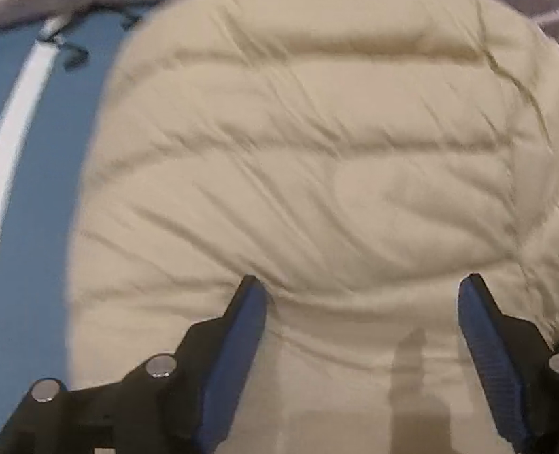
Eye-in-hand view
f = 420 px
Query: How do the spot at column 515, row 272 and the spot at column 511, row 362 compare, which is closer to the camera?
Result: The spot at column 511, row 362
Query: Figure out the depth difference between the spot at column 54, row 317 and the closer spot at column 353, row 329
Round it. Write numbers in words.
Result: Eight centimetres
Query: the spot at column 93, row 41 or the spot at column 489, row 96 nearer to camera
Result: The spot at column 489, row 96
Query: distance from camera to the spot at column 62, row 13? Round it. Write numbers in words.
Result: Thirty-five centimetres
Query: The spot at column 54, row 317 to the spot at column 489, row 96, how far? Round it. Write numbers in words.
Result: Twenty-five centimetres
